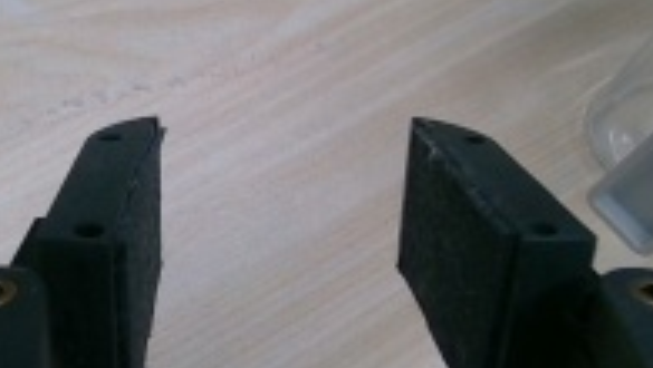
The spot at pixel (420,11): less than 60 centimeters from camera? (Y/N) Y.
Please tell me the depth of the spot at pixel (607,21) as seen from the camera. A rough figure will do. 29 centimeters.
Of the spot at pixel (457,21) and the spot at pixel (627,205), is the latter farther from the camera? (Y/N) N.
Estimate the distance that separates the spot at pixel (627,205) and the spot at pixel (457,21). A rough figure will do. 10 centimeters.
